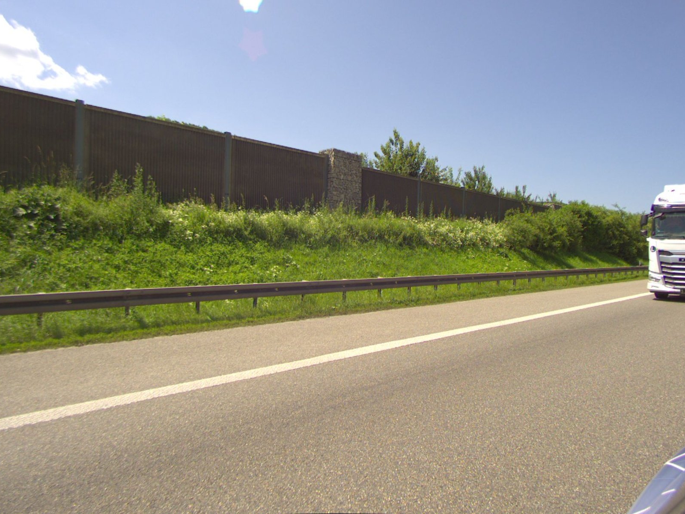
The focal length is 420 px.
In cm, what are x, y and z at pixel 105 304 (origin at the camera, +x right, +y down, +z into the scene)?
(-406, 79, 726)

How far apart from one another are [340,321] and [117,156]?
9766 millimetres

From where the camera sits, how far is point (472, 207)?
28772 millimetres

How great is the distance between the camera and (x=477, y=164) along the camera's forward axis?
1403 inches

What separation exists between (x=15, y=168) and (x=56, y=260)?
4032 mm

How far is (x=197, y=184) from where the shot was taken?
15.6m

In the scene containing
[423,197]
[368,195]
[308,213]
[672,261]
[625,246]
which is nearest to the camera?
[672,261]

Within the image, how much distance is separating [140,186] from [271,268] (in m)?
4.56

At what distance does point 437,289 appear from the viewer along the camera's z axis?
13637 mm

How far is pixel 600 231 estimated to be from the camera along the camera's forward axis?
35.7 meters

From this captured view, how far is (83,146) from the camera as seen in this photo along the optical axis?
13.1 meters

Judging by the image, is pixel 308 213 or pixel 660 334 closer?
pixel 660 334

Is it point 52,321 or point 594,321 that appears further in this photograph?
point 594,321

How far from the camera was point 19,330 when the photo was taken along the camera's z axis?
667cm

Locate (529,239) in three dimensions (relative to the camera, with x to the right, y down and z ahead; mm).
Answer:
(10931, -972, 24903)

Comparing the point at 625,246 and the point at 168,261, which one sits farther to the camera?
the point at 625,246

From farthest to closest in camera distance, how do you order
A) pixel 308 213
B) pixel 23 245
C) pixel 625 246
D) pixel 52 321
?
pixel 625 246, pixel 308 213, pixel 23 245, pixel 52 321

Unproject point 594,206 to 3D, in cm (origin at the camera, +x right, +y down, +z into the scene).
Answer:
(2051, -399, 3479)

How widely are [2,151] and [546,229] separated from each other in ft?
88.1

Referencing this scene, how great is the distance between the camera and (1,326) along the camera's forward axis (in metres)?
6.62

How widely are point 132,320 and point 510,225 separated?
73.9 ft

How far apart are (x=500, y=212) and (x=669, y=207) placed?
17560 millimetres

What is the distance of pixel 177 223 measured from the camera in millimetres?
12777
